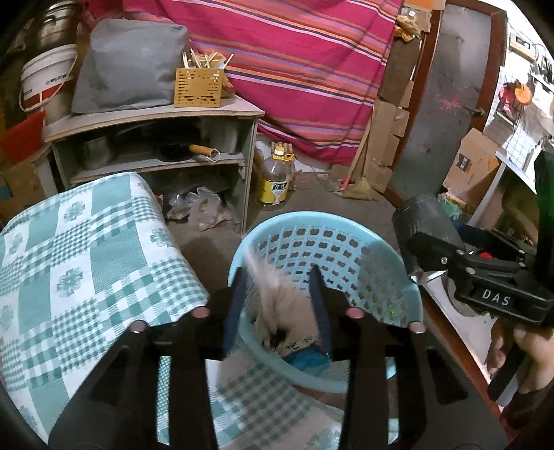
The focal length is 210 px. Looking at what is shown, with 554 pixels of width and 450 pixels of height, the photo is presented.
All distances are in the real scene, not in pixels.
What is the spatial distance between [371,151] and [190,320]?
1.662 metres

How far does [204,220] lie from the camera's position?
3.052 ft

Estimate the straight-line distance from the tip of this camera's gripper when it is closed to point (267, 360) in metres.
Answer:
0.082

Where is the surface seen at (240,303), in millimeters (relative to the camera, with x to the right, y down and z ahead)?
(-17, 39, 95)

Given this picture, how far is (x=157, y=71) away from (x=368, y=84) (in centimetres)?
123.7

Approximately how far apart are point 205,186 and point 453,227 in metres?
0.914

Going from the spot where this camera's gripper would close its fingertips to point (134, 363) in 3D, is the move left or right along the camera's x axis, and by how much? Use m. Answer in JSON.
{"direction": "left", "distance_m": 0.045}

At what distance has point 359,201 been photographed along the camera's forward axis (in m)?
1.424

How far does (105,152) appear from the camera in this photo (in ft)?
1.885

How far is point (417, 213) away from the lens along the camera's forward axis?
6.42 inches

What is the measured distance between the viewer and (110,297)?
0.171 m

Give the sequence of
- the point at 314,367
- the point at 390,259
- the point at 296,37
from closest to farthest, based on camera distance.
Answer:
the point at 390,259 → the point at 314,367 → the point at 296,37

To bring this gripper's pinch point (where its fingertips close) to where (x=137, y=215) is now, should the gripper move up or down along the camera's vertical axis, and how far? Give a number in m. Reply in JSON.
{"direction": "up", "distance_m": 0.043}

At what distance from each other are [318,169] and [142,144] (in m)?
1.219

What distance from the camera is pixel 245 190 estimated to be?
0.839 metres

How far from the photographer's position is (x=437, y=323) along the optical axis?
69.7 cm

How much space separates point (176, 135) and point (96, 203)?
0.527 meters

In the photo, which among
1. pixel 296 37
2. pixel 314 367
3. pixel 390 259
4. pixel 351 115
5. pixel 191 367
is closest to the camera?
pixel 191 367

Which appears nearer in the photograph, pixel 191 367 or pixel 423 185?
pixel 191 367

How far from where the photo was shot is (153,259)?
0.732 feet

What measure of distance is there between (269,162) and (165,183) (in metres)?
0.514

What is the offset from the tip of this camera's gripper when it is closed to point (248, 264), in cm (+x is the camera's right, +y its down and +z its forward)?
(-3.1, 1.5, 10.3)

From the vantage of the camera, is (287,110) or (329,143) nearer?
(287,110)

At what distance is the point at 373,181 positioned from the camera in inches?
60.51

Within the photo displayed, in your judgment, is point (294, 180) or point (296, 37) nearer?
point (296, 37)

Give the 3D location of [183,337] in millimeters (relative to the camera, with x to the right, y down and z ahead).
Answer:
(-33, 41, 61)

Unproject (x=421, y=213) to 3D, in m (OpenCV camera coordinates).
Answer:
(0.130, -0.007, 0.161)
